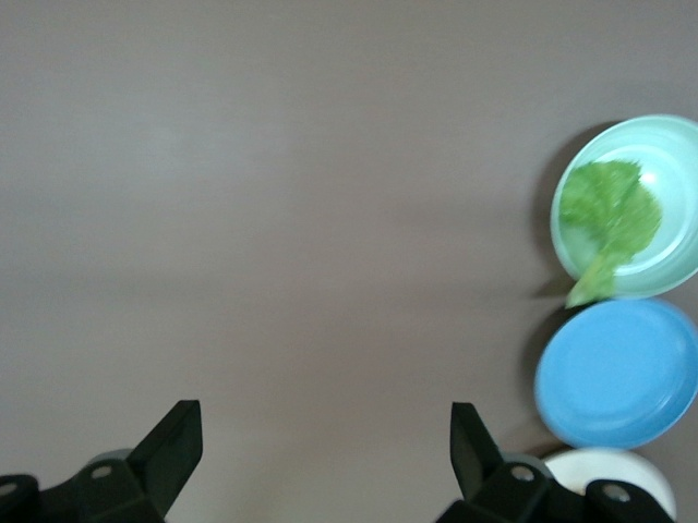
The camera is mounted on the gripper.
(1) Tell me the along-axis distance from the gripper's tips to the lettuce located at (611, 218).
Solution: ~31.2 cm
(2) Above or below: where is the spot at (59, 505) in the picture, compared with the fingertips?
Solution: below
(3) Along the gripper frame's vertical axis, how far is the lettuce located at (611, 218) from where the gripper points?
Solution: 8.8 cm up
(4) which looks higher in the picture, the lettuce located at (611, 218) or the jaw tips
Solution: the lettuce located at (611, 218)
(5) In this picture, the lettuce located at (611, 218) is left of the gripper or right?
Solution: right
